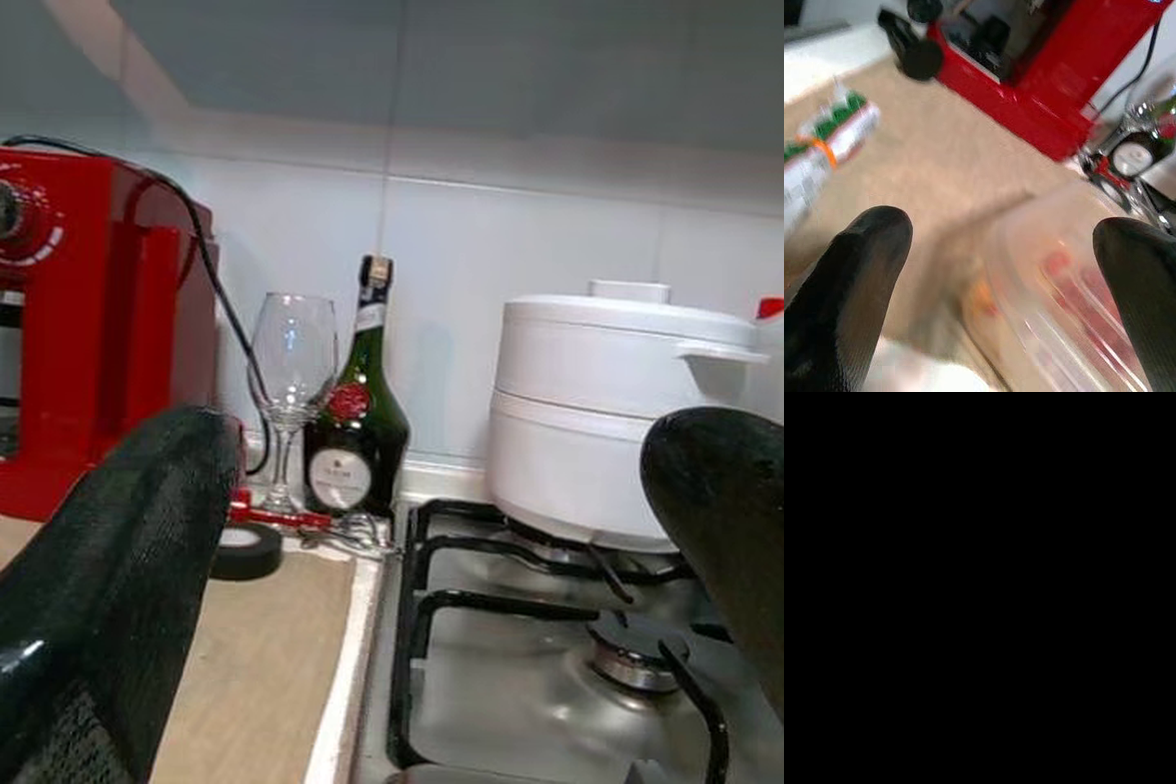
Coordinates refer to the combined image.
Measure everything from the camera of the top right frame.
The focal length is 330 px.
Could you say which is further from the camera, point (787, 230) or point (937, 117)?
point (937, 117)

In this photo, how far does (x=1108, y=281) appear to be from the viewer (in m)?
0.099

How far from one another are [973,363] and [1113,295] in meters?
0.110

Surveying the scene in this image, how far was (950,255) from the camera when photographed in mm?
219

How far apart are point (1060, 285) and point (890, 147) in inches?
6.52

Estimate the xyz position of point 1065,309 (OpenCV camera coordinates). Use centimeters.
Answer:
(5.8, 7.7, 22.6)

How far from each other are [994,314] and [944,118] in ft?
0.715

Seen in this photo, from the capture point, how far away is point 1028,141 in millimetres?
442

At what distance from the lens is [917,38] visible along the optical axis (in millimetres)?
380

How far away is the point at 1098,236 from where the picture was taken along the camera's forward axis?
0.339 ft

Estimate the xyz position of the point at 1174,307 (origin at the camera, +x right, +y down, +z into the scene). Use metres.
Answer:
(0.039, 0.022, 0.067)

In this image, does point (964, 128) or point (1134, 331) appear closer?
point (1134, 331)

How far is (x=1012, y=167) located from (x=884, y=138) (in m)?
0.148

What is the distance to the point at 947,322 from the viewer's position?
7.28 inches

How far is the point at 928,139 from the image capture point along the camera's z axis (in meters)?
0.302

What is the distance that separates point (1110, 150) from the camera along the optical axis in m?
0.551

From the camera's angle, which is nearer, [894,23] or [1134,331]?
[1134,331]
